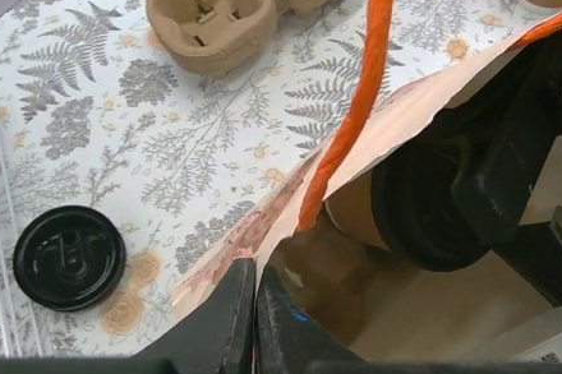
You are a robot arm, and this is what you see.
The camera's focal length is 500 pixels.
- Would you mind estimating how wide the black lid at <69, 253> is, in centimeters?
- The black lid at <69, 253>: about 9.0 cm.
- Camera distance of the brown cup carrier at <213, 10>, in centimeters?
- I'd say 48.8 cm.
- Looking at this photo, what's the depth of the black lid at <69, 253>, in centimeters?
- The camera is 43.3 cm from the black lid at <69, 253>.
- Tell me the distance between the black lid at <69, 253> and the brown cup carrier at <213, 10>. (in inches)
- About 10.5 in.
